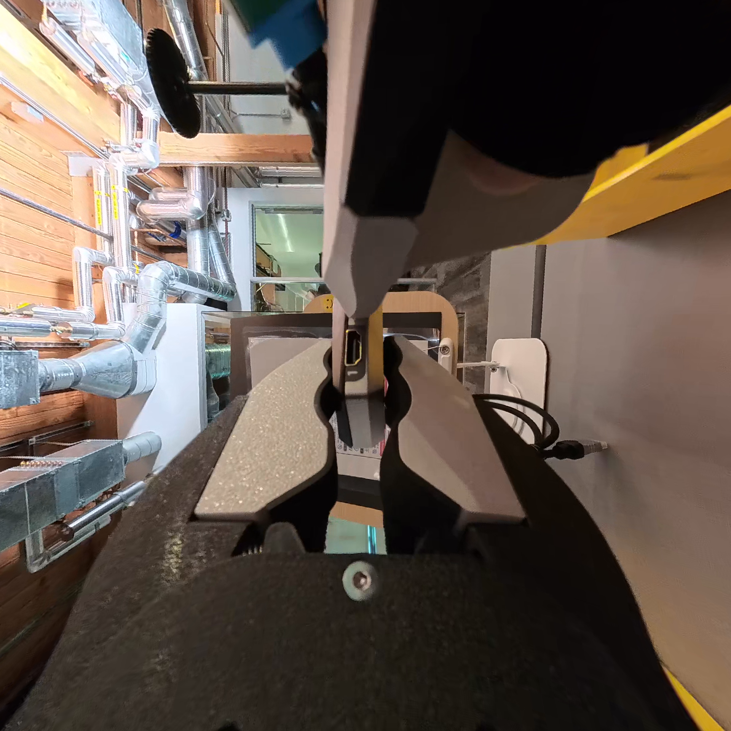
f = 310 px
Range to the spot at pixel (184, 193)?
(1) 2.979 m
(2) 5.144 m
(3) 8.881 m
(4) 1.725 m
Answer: 1
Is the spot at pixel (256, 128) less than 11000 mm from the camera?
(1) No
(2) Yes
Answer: 2
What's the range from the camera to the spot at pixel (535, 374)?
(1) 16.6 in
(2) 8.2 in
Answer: 1
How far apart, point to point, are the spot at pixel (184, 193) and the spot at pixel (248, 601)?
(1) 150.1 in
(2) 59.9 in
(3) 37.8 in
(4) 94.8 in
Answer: 1
